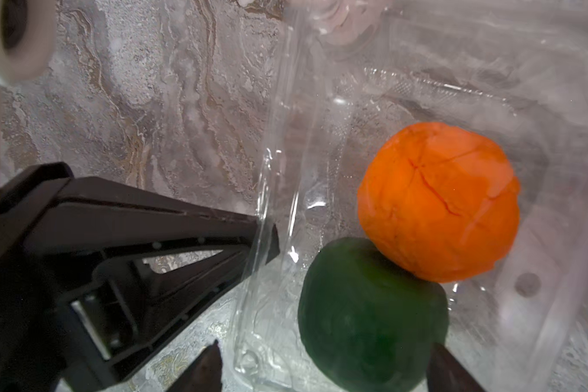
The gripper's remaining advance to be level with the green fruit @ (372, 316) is 1 in.
